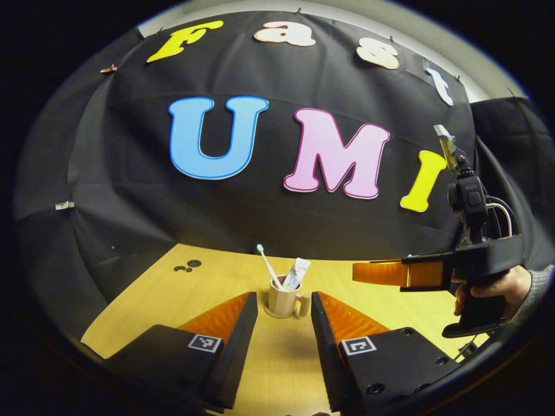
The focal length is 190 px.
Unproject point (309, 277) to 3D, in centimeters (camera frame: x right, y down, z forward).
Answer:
(11.4, 28.5, 62.1)

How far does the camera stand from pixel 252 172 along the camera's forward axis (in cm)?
57.4

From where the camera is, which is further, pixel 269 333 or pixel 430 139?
pixel 430 139

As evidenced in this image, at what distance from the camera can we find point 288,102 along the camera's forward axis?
493 mm

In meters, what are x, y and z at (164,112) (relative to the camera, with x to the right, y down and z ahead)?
(-0.393, -0.372, 0.466)

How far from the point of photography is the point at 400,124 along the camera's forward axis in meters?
0.514

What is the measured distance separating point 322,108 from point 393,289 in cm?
78.2

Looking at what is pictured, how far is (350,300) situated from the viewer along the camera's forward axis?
495 mm

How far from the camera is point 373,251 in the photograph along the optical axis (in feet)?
2.376

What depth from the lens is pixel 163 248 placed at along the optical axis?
0.675m

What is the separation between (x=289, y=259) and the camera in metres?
0.749

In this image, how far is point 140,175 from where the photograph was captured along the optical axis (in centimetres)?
54.3

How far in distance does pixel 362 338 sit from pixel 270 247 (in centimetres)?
66.1

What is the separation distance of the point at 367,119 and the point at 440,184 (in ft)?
1.591

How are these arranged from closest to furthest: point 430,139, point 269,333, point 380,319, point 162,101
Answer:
point 269,333 → point 380,319 → point 162,101 → point 430,139

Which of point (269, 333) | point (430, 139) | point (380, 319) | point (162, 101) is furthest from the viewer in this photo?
point (430, 139)

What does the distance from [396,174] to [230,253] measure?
0.752m

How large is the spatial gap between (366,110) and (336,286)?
715 mm

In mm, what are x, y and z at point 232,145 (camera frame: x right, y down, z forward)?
(-142, -219, 530)

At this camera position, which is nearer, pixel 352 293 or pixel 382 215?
pixel 352 293

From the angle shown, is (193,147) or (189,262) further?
(189,262)

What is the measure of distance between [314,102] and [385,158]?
33.4 centimetres

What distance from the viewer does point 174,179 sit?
0.572 metres
